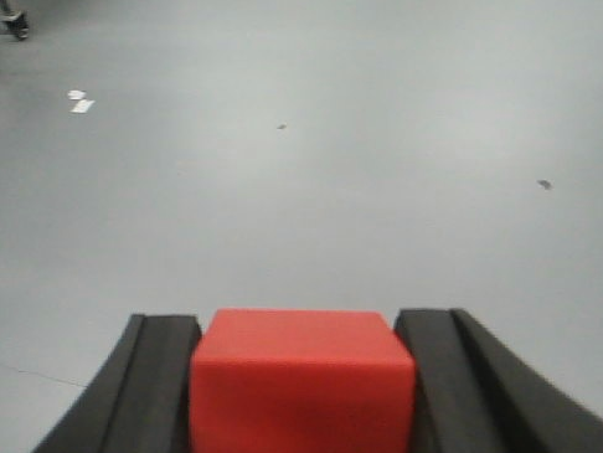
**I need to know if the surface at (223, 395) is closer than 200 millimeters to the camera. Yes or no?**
yes

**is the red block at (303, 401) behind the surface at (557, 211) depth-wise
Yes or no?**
no

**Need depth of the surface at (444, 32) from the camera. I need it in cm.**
about 200.9 centimeters

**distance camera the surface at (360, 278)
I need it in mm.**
about 1337 millimeters

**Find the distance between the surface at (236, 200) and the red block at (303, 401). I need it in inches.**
about 57.4 inches

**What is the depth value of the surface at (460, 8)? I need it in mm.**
about 2117 millimeters

